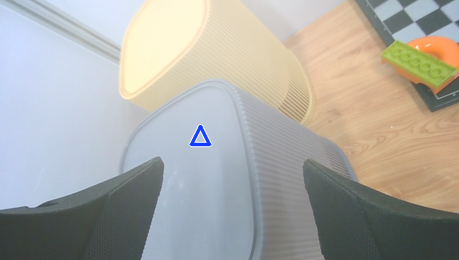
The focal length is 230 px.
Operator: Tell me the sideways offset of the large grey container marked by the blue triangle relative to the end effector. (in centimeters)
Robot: 3.2 to the left
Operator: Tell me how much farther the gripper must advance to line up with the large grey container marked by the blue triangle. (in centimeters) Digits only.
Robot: 5.8
